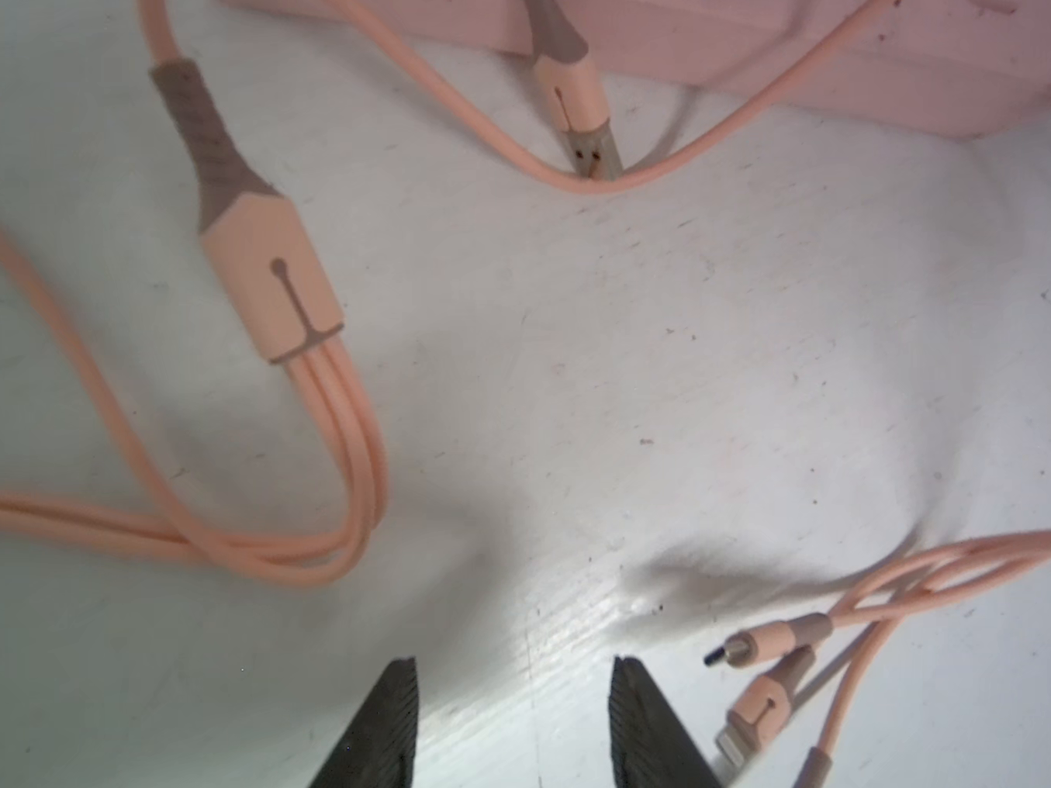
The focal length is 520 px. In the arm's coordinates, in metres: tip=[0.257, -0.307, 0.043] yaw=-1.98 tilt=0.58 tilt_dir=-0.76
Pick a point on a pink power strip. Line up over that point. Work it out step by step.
Pink power strip: pixel (978, 51)
Spot straight below the gripper: (488, 623)
Error right in the image ≈ 0.121 m
Error up in the image ≈ 0.134 m
Image right, in the arm's axes = (cos(yaw), sin(yaw)) = (cos(-1.98), sin(-1.98)) = (-0.398, -0.917)
Image up, in the arm's axes = (-sin(yaw), cos(yaw)) = (0.917, -0.398)
Move = error right * image right + error up * image up = 0.121 * (-0.398, -0.917) + 0.134 * (0.917, -0.398) = (0.075, -0.164) m
New position = tip + move = (0.257, -0.307) + (0.075, -0.164) = (0.332, -0.471) m
Length of the move = sqrt(0.075^2 + (-0.164)^2) = 0.180 m
Lined up already (within 0.02 m)? 0.180 >= 0.02, so no
